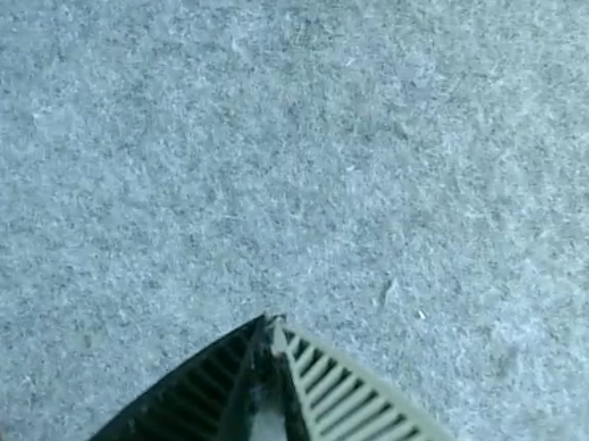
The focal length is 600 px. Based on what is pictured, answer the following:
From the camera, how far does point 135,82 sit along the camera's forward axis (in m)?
0.196

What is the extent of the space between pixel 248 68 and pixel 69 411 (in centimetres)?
13.3

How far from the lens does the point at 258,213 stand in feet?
0.659

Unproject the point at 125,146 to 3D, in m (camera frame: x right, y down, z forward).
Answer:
(-0.056, -0.024, 0.199)

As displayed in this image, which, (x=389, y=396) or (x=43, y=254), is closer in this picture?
(x=389, y=396)

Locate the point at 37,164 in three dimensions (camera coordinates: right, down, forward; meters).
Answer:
(-0.084, -0.018, 0.200)

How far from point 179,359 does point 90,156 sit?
0.075 metres

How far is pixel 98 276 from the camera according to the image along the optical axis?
0.668 feet

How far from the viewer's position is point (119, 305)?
0.672ft

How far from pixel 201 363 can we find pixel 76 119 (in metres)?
0.117

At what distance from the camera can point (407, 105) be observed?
0.196 m

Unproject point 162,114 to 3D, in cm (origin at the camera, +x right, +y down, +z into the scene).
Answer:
(-4.3, -3.4, 19.7)

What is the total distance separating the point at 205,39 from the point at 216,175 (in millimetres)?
43

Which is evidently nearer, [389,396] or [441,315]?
[389,396]

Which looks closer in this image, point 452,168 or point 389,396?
point 389,396

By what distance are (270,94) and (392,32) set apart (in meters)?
0.044

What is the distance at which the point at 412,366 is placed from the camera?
20.6 cm

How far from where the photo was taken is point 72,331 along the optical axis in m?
0.206

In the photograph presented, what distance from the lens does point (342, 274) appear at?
20.3 cm

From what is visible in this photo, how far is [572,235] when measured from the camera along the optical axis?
201mm

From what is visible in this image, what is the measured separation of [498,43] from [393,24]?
1.35 inches
